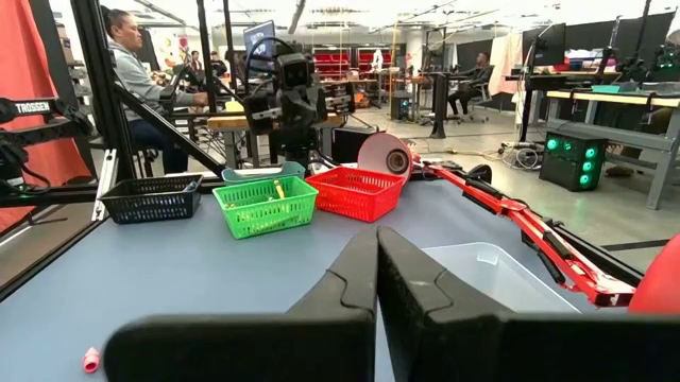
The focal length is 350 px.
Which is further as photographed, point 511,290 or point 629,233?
point 629,233

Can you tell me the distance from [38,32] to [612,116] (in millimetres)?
5125

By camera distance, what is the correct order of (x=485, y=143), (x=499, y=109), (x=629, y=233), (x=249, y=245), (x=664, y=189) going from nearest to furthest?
1. (x=249, y=245)
2. (x=629, y=233)
3. (x=664, y=189)
4. (x=485, y=143)
5. (x=499, y=109)

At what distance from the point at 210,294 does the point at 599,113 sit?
3.568m

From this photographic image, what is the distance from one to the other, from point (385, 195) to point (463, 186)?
14.1 cm

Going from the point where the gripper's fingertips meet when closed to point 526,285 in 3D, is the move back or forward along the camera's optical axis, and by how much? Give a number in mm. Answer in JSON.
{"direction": "forward", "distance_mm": 196}

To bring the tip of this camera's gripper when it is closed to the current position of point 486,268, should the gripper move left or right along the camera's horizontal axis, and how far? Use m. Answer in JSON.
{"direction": "right", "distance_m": 0.141}

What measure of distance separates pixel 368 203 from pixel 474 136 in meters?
4.649

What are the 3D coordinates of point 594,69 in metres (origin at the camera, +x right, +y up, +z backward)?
(2.462, 1.156, -3.314)

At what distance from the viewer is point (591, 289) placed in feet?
0.968

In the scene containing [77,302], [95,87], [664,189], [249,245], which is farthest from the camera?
[664,189]

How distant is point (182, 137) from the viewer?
715mm

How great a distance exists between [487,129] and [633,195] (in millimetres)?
2597

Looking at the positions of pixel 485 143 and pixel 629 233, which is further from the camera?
pixel 485 143

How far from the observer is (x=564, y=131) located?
293.1 centimetres

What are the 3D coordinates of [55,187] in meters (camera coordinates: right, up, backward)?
(-0.619, 0.004, -0.750)

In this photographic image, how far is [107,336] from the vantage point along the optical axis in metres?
0.336

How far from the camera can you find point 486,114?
588.2cm

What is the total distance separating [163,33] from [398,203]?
3815 mm

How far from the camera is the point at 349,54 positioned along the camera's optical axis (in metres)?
4.737

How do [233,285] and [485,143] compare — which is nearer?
[233,285]

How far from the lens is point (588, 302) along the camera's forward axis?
364mm

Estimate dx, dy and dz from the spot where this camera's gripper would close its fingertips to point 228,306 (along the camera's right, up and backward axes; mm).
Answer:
(-131, -110, -269)

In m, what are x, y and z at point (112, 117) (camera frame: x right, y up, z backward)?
(-0.443, 0.140, -0.671)

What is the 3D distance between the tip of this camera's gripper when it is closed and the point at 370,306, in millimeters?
48

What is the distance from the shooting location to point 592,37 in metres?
3.349

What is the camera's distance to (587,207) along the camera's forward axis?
249.1 cm
